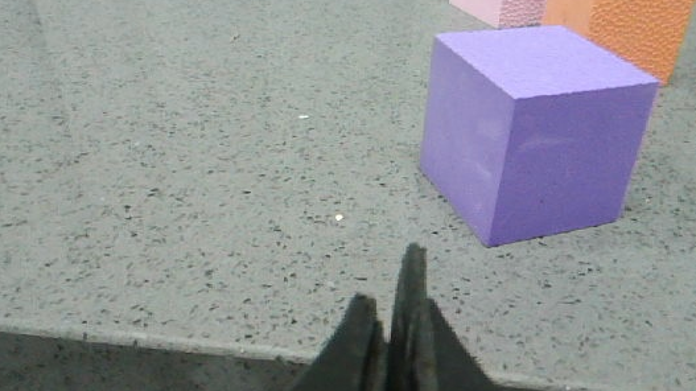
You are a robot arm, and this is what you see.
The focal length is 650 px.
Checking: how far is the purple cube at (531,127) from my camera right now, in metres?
0.213 metres.
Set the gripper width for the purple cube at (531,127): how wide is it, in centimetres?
8.3 centimetres.
